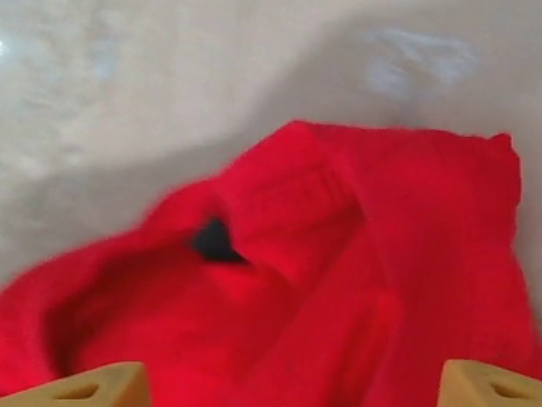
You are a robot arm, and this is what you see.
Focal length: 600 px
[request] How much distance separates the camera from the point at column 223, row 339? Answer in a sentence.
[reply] The picture puts the point at column 223, row 339 at a depth of 17.4 cm.
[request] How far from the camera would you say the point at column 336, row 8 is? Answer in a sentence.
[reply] The point at column 336, row 8 appears at a camera distance of 15.9 cm.
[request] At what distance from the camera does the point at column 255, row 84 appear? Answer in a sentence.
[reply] The distance between the lens and the point at column 255, row 84 is 17.8 cm.
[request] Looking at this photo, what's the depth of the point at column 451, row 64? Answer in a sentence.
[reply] The camera sees the point at column 451, row 64 at a depth of 14.6 cm.
